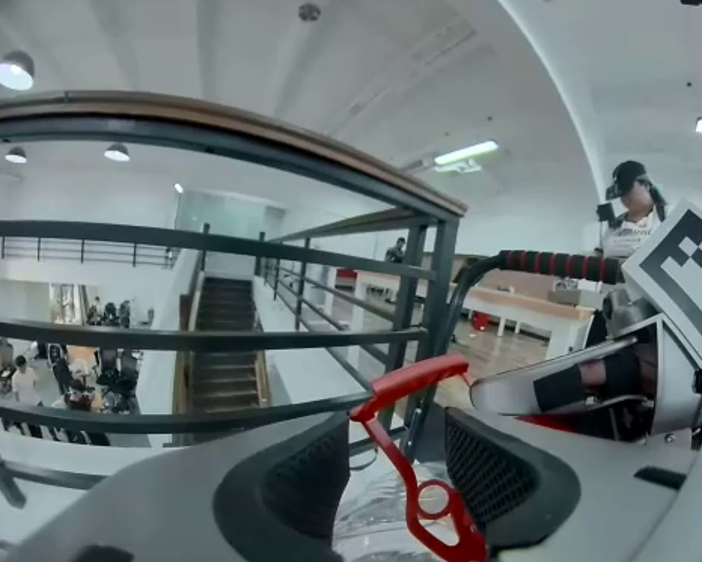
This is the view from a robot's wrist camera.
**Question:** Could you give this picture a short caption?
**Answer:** A gripper at work on an indoor balcony

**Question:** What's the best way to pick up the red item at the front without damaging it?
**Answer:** Grip it gently but firmly

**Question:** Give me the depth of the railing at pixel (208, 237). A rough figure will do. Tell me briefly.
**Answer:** Seen from the camera, the railing at pixel (208, 237) lies at a depth of 0.4 m.

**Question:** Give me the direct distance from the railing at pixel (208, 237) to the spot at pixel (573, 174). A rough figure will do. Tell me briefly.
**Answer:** Going straight from the railing at pixel (208, 237) to the spot at pixel (573, 174) covers 4.8 m.

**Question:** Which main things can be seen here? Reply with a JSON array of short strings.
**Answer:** ["metal railing", "staircase", "red object with a ring", "gripper jaws", "ceiling lights", "long table", "people", "black-and-white marker"]

